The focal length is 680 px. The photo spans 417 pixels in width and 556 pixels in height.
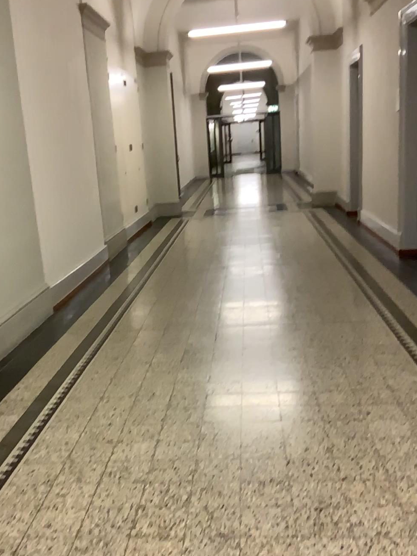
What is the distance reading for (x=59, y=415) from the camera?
3.60 metres

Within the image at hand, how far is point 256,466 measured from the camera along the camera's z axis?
9.64 ft

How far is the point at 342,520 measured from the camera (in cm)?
249

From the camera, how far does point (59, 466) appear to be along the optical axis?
9.88 ft

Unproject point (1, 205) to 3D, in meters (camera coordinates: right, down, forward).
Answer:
(-1.51, -0.53, 4.90)

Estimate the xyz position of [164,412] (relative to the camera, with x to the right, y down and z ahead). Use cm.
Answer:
(-23, 71, 358)

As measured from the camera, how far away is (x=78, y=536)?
2.45 meters

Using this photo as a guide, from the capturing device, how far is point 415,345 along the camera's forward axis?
4.35 m

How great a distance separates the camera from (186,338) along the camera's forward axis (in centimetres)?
486

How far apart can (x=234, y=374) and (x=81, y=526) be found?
176 centimetres

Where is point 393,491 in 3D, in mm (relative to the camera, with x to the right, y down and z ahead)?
(724, 838, 2673)

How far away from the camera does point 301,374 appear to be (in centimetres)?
408

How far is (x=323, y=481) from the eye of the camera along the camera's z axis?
278 centimetres
